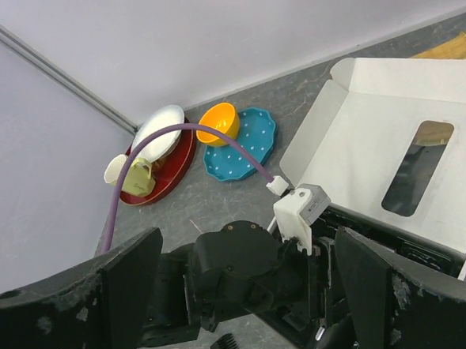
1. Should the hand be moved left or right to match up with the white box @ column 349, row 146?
right
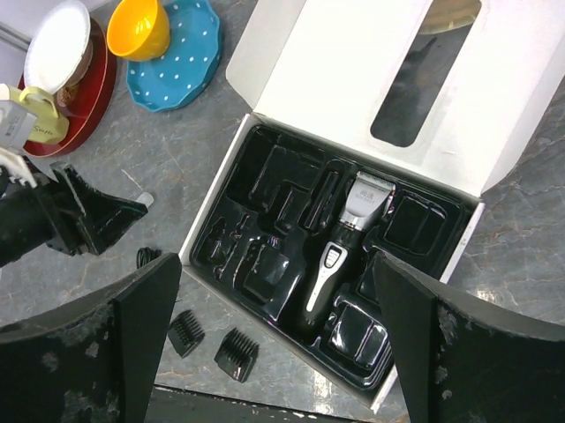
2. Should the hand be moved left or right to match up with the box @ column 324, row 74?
right
